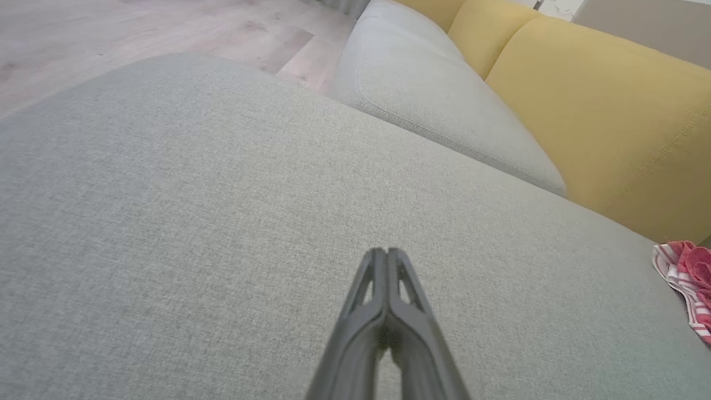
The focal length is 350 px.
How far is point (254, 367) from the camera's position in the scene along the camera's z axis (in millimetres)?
180

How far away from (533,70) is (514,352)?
122.5 centimetres

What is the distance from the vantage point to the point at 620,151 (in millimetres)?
719

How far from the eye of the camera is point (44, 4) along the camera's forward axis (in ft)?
3.921

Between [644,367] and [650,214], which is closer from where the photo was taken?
[644,367]

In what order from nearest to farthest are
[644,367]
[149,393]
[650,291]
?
[149,393]
[644,367]
[650,291]

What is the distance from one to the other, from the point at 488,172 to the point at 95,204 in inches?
16.99

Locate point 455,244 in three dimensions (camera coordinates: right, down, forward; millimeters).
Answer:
(87, 39, 303)

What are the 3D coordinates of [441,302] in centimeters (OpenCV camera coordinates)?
(6.2, 7.4, 24.9)

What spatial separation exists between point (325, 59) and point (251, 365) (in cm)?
190.9

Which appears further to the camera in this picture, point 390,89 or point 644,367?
point 390,89

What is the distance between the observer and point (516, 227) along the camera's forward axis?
367 mm

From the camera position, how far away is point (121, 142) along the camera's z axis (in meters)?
0.269

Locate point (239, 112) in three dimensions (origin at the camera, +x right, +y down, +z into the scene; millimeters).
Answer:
(-115, -86, 358)

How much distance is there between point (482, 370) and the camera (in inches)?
8.74

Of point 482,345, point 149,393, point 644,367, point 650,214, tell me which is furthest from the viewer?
point 650,214

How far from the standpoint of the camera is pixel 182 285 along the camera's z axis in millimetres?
198

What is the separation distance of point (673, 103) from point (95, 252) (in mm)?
930

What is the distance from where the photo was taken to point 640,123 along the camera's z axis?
27.51 inches

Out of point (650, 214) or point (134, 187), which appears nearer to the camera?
point (134, 187)

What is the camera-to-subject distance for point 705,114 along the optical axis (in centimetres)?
60.4

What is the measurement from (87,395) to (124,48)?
4.378 ft

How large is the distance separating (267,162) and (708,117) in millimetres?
813
